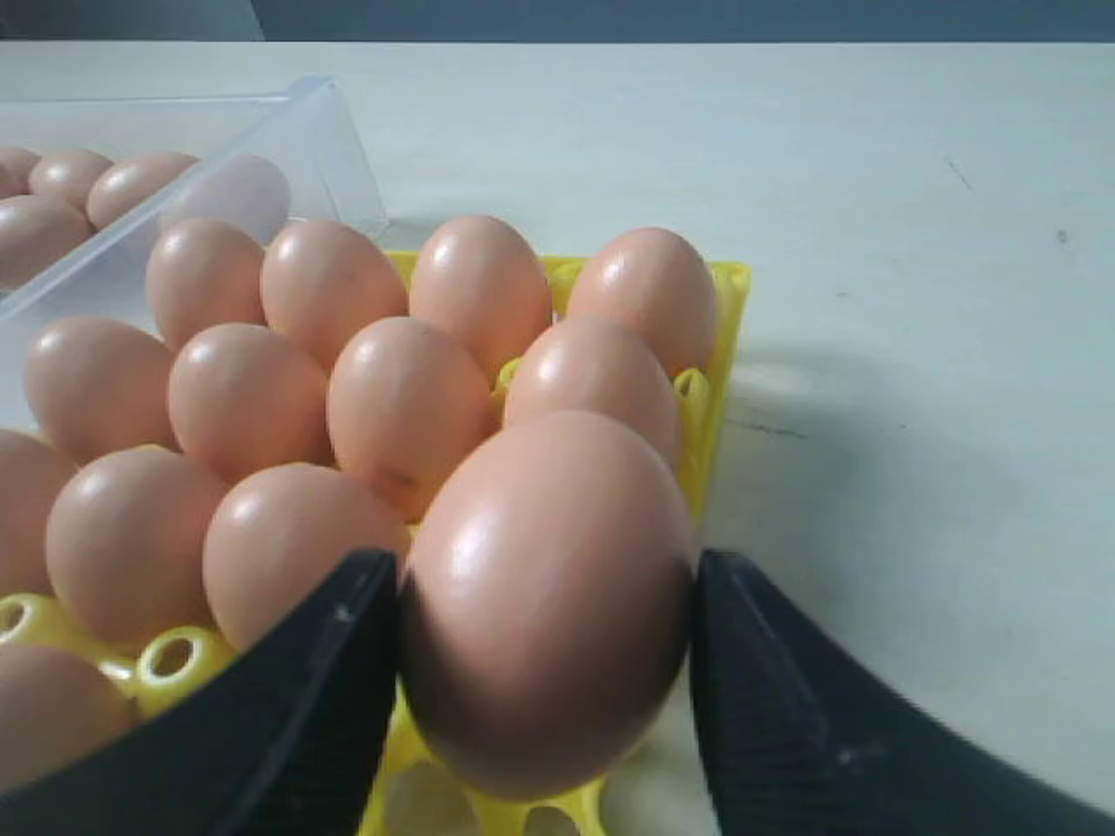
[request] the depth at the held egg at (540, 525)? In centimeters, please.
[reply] 11.0 cm
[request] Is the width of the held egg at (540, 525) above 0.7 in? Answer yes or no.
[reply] yes
